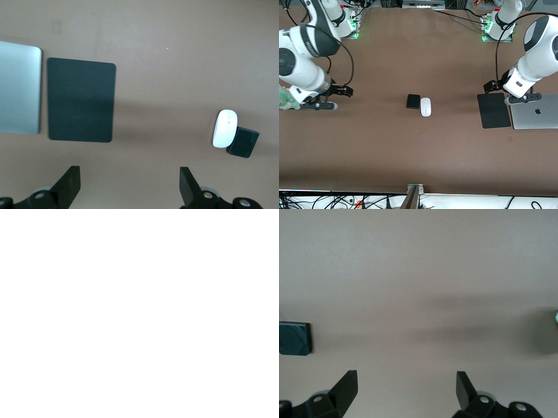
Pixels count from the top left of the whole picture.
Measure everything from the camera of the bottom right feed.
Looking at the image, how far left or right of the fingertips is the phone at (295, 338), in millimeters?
Left by 290 mm.
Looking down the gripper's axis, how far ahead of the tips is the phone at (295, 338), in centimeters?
24.5 cm.
